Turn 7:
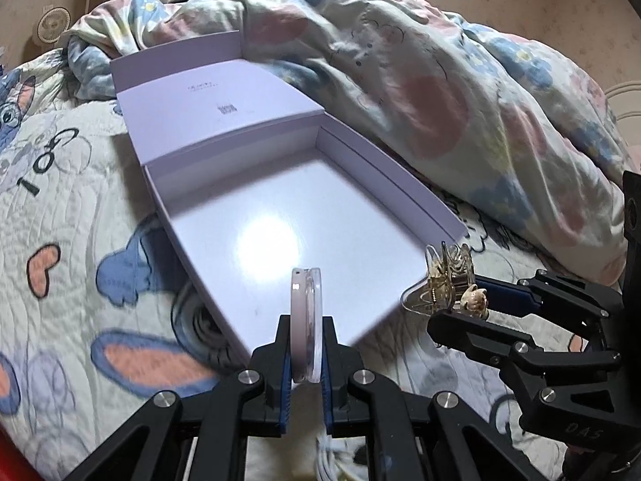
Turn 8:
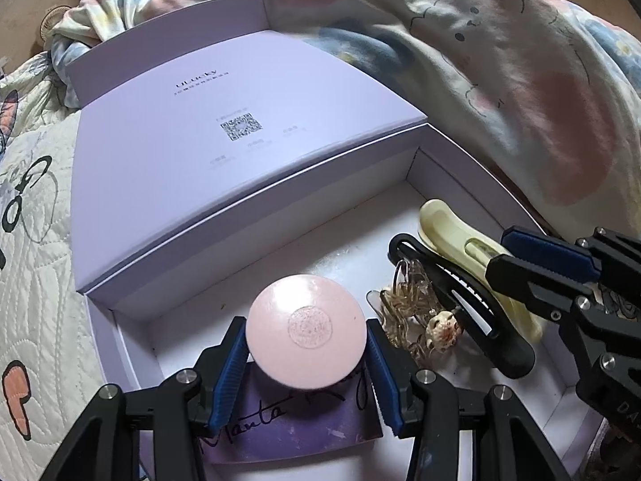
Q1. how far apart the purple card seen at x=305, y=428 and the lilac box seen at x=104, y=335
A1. 101 mm

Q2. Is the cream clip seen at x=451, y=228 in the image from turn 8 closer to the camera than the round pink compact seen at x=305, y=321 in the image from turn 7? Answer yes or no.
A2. No

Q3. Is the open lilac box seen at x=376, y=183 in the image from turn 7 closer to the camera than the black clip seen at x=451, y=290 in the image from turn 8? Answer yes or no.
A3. No

